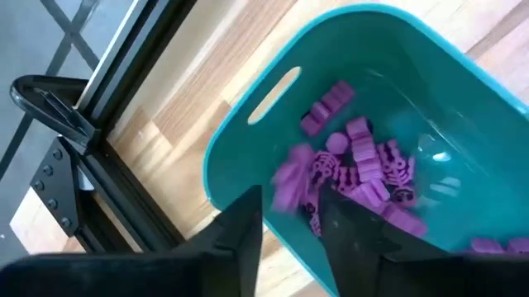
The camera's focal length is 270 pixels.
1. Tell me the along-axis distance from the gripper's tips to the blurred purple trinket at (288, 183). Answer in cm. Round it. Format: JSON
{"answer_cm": 3}
